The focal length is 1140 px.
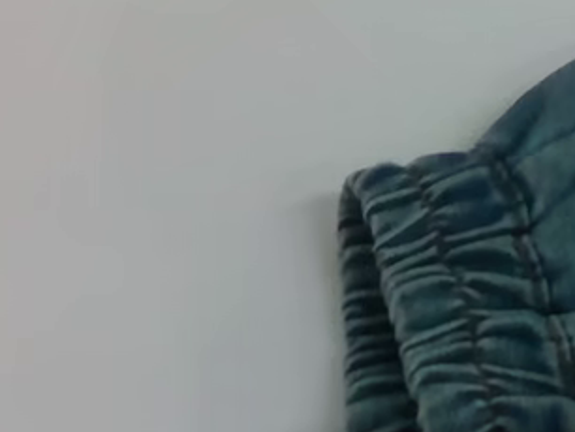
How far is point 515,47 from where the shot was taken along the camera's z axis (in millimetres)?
360

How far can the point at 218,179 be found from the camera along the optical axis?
341mm

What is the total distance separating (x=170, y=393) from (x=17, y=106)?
11.2 centimetres

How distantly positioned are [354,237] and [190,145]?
0.204ft

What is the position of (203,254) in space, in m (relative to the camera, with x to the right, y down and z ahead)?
(-0.024, 0.011, 0.327)

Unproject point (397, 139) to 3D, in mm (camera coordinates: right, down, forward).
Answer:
(33, -23, 343)

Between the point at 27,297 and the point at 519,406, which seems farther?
the point at 27,297

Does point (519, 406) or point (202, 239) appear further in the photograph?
point (202, 239)

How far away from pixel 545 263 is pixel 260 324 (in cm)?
8.0

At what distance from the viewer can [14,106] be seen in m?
0.363

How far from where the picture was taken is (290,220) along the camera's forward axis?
331 mm

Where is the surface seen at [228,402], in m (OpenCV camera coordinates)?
(-0.016, 0.049, 0.300)

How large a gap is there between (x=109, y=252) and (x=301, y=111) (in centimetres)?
7.2

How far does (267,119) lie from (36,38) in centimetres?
8.1

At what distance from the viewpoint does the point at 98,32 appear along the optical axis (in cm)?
37.7

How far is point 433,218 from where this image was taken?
312mm

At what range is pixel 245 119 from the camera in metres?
0.353

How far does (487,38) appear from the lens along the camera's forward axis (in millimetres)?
363

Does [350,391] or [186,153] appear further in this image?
[186,153]

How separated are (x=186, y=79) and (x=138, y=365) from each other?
0.099 meters

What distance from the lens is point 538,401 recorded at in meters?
0.277
